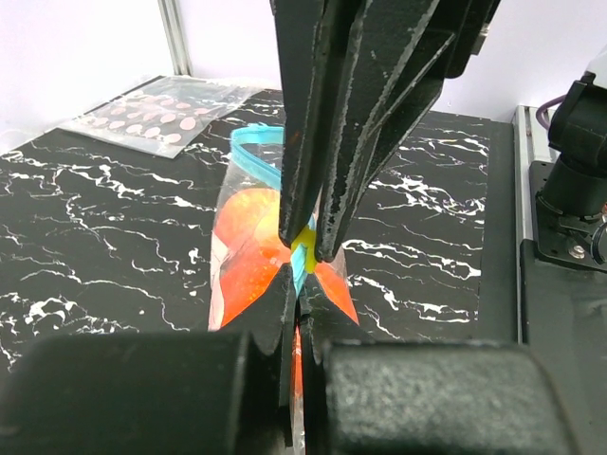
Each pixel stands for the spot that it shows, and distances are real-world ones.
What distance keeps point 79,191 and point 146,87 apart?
0.37 metres

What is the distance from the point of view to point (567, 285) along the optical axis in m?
0.35

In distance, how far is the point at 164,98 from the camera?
2.371 feet

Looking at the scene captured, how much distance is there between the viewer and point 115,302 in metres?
0.35

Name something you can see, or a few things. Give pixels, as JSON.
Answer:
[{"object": "zipper", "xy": [254, 169]}]

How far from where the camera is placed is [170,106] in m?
0.68

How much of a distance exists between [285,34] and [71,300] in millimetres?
364

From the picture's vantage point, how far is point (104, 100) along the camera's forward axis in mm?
722

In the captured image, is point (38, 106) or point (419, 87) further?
point (38, 106)

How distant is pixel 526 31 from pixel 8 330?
0.80m

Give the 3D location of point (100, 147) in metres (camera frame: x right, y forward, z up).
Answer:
(-0.326, 0.584, 0.133)

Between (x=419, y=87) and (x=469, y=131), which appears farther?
(x=469, y=131)

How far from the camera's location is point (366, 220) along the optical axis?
0.43 meters

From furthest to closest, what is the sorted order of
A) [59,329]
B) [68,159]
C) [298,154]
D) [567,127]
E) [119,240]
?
[68,159] → [119,240] → [567,127] → [59,329] → [298,154]

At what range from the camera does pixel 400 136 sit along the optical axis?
13.0 centimetres

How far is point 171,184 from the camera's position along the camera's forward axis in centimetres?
50.1

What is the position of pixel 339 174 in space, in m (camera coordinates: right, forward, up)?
(0.009, 0.100, 0.015)

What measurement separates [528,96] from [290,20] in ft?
2.34
